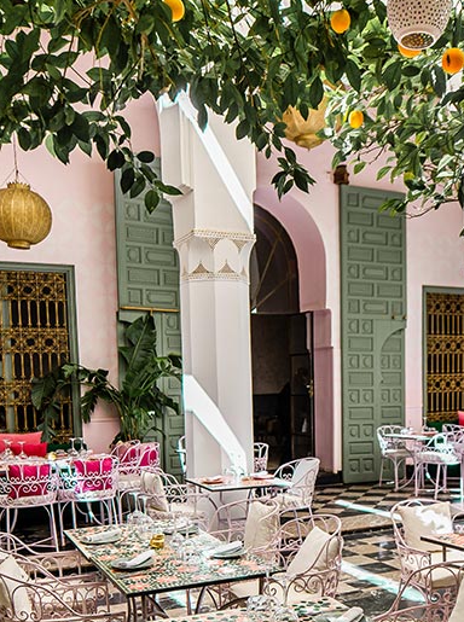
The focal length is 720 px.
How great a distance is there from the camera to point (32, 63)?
191cm

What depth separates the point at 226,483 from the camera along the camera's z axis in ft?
21.2

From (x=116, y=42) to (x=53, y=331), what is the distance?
8241 millimetres

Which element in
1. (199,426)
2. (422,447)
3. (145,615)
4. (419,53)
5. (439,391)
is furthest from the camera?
(439,391)

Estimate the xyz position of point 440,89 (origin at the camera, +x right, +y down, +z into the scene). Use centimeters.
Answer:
(66, -69, 230)

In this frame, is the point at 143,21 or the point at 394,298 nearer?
the point at 143,21

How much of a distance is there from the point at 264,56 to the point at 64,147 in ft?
2.46

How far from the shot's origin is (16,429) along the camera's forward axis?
9502mm

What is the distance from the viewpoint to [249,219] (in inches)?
293

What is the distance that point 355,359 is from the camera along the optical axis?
11.2 meters

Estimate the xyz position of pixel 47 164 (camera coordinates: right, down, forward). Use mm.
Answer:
(-2374, -1866, 9946)

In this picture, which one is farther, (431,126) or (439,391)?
(439,391)

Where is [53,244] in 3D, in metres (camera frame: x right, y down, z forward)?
(-2.31, -0.84, 9.85)

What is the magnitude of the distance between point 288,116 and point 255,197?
7268 mm

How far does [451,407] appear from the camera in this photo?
1215cm

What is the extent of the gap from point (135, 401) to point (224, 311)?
9.23ft

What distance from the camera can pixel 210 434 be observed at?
726 cm

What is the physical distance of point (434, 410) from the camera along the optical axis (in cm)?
1199

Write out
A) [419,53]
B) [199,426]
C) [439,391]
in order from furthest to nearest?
[439,391] > [199,426] > [419,53]

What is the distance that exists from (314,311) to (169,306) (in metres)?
2.44

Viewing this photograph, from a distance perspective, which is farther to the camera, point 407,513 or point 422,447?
point 422,447

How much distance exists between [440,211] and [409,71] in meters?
10.4

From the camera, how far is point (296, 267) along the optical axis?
13139 mm
